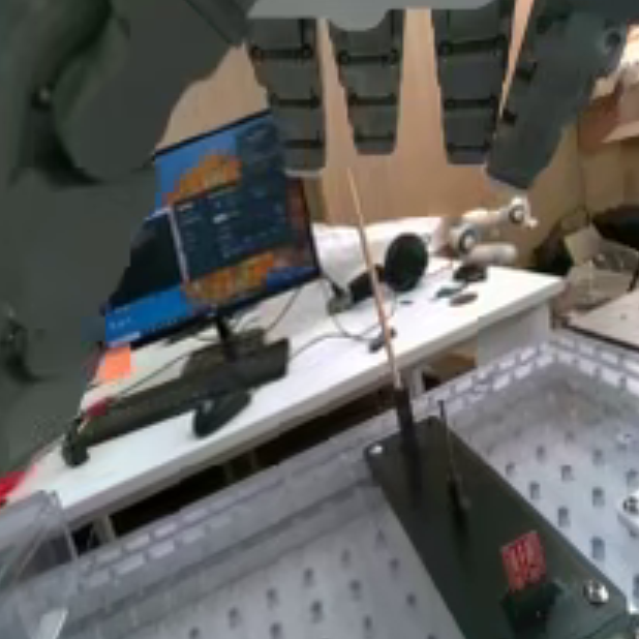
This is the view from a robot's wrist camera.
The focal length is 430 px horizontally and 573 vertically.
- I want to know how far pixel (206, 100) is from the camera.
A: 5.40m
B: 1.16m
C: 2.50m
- C: 2.50m
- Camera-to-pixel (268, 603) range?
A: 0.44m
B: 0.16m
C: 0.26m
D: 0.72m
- C: 0.26m
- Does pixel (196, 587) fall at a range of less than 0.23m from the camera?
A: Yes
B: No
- B: No
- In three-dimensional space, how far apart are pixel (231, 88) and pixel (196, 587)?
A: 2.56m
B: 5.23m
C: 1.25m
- A: 2.56m
